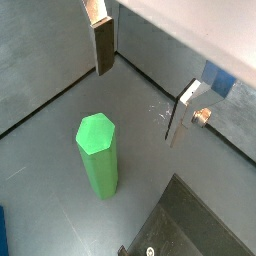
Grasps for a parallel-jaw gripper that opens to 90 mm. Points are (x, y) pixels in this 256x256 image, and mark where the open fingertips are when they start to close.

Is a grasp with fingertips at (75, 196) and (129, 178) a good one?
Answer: No

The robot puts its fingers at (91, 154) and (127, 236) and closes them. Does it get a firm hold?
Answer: No

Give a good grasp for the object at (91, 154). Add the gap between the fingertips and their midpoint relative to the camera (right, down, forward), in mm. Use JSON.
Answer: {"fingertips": [[72, 161], [124, 143]], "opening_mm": 63, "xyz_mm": [-30, 21, 185]}

